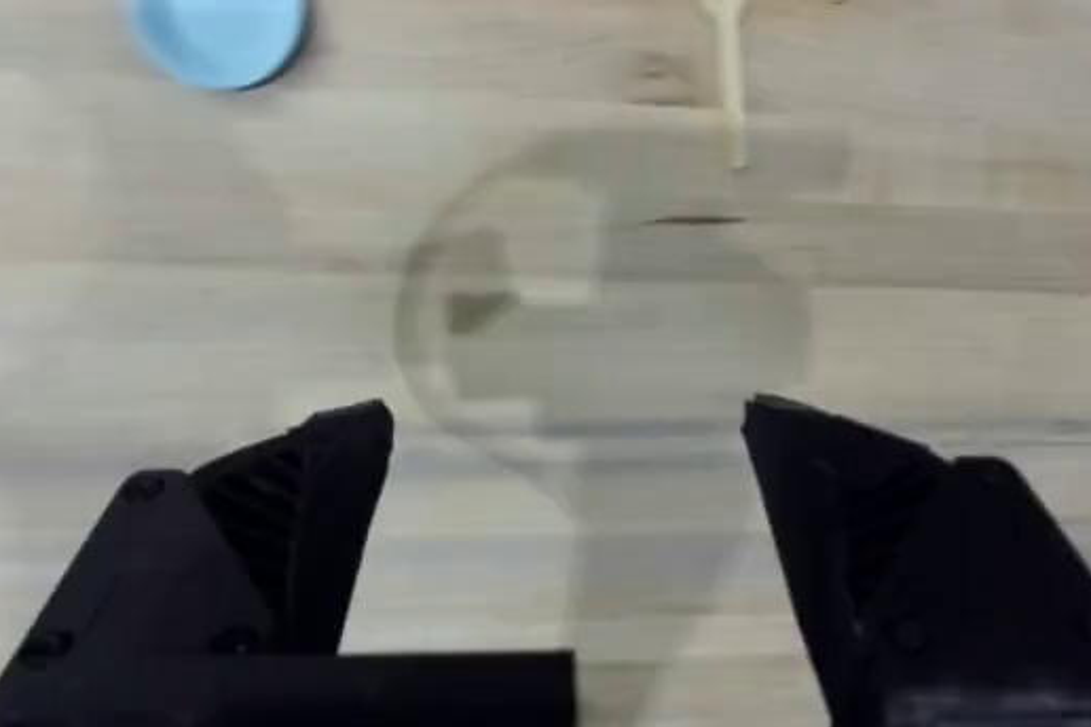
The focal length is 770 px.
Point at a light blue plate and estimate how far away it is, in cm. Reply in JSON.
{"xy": [223, 43], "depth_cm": 37.5}
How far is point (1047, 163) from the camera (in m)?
0.44
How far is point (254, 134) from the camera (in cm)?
38.9
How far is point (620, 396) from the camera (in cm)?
43.5
